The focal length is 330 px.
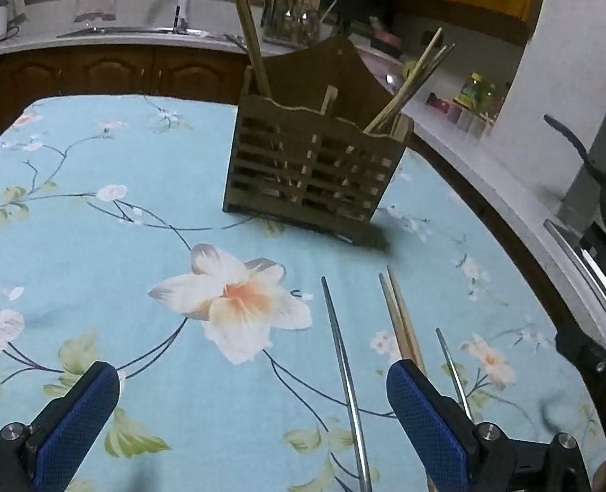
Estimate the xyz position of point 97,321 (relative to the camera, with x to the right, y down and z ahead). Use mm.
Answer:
(-130, 48, 174)

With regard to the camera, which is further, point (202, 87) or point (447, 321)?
point (202, 87)

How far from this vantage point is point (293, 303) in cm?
24.4

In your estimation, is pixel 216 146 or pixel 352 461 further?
pixel 216 146

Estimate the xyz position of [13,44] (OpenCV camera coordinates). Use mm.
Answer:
(-1161, -922, 765)

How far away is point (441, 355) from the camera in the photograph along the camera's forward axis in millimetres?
252

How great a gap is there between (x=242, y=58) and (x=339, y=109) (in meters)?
1.017

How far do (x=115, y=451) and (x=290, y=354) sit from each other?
4.96 inches

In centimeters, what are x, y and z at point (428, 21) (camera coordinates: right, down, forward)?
(74.1, -122.2, 138.2)

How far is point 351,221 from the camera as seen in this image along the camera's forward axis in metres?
0.320

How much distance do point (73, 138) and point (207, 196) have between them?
22.2cm

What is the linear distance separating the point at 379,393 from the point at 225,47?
1240 mm

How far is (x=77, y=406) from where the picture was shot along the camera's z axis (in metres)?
0.066

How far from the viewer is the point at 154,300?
0.669ft

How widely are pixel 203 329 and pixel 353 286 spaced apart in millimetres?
137

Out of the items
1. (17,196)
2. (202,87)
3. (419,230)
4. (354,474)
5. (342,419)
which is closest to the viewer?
(354,474)

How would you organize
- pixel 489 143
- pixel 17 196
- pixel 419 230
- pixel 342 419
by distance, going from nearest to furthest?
pixel 342 419, pixel 17 196, pixel 419 230, pixel 489 143

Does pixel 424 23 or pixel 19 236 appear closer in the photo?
pixel 19 236

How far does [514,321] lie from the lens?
0.330 m

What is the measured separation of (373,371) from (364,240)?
0.507ft

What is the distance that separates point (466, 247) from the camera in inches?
16.47

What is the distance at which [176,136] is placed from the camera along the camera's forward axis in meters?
0.404

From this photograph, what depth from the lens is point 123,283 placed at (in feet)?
0.671
